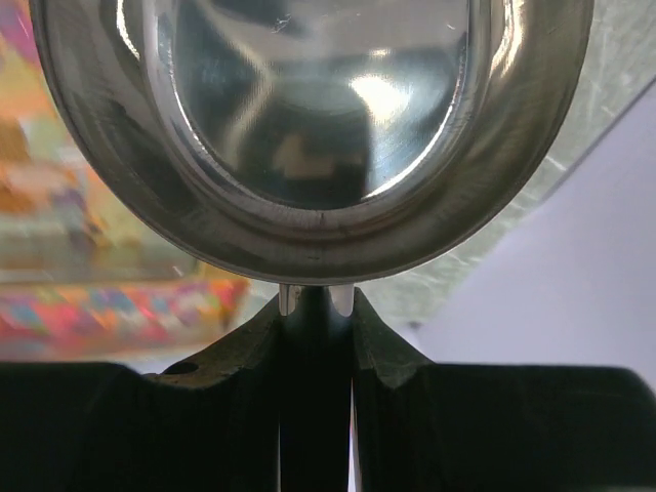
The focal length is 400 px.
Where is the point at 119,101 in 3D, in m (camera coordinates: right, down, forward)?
(-0.049, -0.032, 0.090)

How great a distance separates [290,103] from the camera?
103 mm

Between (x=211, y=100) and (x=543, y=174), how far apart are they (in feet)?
1.407

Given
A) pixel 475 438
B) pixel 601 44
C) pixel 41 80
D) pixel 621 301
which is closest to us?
pixel 475 438

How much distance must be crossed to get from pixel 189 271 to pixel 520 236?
41.9 cm

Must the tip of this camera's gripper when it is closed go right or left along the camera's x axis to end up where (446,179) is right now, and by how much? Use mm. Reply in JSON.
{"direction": "right", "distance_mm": 34}

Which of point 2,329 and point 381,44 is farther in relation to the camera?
point 2,329

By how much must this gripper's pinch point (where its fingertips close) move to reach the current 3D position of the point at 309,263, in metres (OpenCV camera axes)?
(-0.001, -0.014, -0.055)

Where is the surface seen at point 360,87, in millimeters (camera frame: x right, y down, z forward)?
(6, -42, 107)

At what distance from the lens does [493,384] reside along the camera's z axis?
3.3 cm

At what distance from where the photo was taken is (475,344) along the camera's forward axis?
1.924 feet

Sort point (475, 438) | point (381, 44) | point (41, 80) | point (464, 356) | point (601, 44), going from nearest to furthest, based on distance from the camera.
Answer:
point (475, 438), point (381, 44), point (41, 80), point (601, 44), point (464, 356)

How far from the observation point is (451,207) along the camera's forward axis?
10.1 centimetres

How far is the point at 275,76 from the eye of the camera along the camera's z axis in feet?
0.333

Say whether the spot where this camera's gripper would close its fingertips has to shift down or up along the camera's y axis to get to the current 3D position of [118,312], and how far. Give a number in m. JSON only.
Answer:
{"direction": "down", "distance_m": 0.045}

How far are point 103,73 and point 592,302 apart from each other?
50.3 centimetres

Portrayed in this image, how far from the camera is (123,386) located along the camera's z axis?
0.033 metres

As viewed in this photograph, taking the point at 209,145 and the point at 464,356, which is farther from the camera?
the point at 464,356

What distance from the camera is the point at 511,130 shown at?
100 mm

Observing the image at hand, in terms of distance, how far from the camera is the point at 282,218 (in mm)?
100

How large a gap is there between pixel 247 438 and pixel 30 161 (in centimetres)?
25.3

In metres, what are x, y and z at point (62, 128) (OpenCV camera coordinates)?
(-0.154, -0.065, 0.223)

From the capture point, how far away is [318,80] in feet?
0.343

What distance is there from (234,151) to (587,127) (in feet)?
1.362

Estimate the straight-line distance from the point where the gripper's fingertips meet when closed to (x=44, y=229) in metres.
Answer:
0.227

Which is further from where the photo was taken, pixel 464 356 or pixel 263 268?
pixel 464 356

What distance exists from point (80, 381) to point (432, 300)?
1.980 feet
